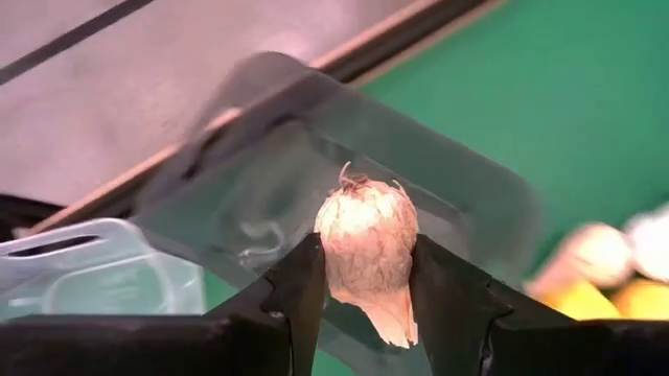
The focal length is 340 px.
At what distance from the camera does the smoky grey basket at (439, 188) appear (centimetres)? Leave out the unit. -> 26.6
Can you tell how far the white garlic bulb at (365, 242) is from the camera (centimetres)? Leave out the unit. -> 9.8
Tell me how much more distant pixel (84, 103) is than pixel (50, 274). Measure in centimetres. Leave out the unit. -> 93.5
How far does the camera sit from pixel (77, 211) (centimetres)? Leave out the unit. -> 28.0
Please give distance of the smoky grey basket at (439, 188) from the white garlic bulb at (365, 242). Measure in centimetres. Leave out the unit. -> 18.4
